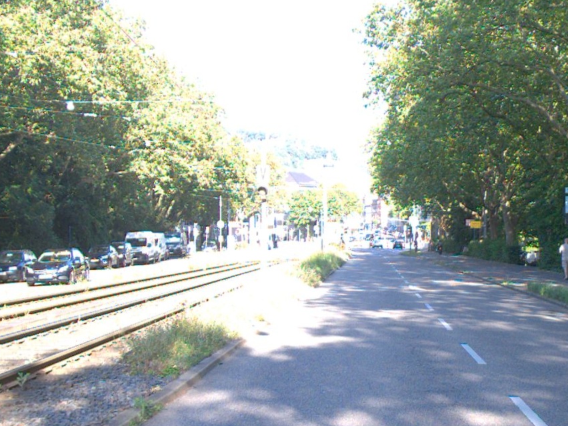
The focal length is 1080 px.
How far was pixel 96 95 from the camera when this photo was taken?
6091 centimetres

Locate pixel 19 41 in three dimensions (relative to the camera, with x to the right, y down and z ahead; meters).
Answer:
(-11.81, -7.31, 49.86)

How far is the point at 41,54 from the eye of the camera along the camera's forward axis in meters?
51.9

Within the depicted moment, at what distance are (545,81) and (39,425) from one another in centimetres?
4645

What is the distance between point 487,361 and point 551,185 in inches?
1644

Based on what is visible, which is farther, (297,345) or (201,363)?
(297,345)

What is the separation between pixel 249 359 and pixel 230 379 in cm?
206

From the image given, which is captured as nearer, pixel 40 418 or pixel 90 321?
pixel 40 418

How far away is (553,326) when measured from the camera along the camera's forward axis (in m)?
21.5

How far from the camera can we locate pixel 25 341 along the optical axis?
677 inches

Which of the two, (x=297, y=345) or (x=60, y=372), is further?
(x=297, y=345)

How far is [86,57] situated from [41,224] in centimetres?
1758

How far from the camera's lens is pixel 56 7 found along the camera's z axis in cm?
5485

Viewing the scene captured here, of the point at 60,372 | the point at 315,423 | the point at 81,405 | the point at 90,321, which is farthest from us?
the point at 90,321

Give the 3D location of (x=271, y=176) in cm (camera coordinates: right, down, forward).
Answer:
(-31, -87, 2680)

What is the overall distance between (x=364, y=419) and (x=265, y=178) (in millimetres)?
17332

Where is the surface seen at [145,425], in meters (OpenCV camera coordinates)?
(-1.17, 1.71, 9.21)

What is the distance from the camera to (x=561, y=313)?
26.2 meters

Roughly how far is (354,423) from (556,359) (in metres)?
6.38

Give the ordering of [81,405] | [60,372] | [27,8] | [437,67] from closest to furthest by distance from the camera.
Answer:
[81,405] < [60,372] < [437,67] < [27,8]

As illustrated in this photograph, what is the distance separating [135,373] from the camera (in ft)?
41.3

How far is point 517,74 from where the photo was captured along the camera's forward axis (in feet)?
168

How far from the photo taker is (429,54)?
51.4 m
